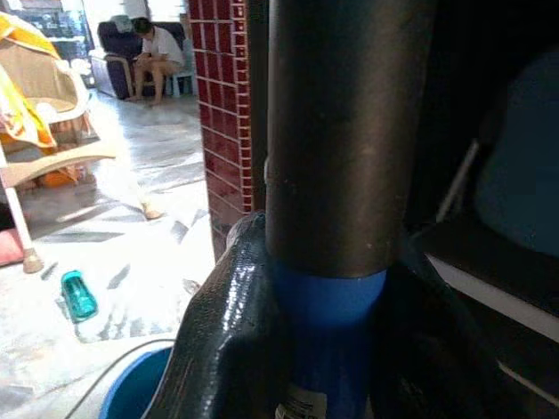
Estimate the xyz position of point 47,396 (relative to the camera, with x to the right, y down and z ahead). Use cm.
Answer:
(-60.1, 48.4, 94.4)

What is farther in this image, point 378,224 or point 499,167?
point 499,167

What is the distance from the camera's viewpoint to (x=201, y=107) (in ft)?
2.405

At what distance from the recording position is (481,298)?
74.4 cm

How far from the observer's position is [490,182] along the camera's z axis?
0.889 metres

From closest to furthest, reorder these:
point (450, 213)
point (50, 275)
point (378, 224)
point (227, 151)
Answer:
point (378, 224)
point (227, 151)
point (450, 213)
point (50, 275)

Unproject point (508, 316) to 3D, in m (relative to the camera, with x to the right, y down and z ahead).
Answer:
(0.451, 0.210, 0.715)

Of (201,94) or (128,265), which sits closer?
(201,94)

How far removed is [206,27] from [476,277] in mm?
718

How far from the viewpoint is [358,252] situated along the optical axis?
0.062 meters

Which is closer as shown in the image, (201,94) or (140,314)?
(201,94)

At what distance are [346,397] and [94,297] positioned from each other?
1.364 m

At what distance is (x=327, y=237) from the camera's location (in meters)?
0.062

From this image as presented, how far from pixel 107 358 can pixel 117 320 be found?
5.55 inches

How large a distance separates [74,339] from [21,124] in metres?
0.821

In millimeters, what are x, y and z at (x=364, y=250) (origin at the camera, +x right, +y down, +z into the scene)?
(14, 7, 61)

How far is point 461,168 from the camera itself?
36.80 inches

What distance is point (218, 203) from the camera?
81.6 centimetres

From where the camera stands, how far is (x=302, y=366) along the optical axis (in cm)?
6.6

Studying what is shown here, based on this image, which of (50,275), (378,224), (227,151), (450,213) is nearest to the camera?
(378,224)

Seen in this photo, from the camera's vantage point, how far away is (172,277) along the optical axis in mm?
1319

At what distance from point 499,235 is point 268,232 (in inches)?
38.34

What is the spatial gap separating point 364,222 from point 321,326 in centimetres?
2.0
